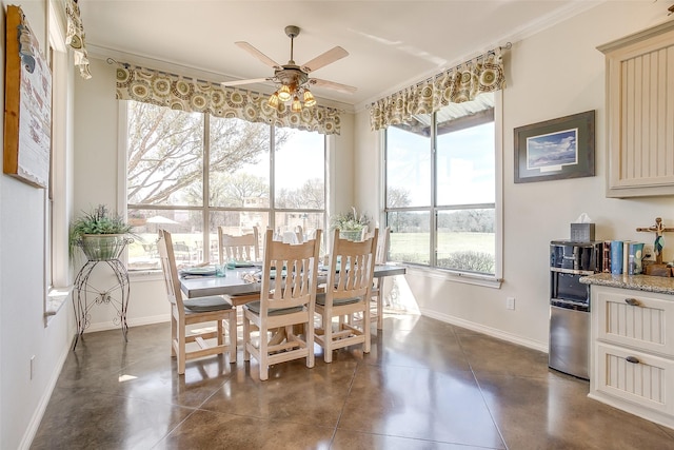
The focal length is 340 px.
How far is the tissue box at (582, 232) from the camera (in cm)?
271.1
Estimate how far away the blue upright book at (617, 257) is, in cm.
247.5
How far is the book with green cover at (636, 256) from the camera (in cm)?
242.4
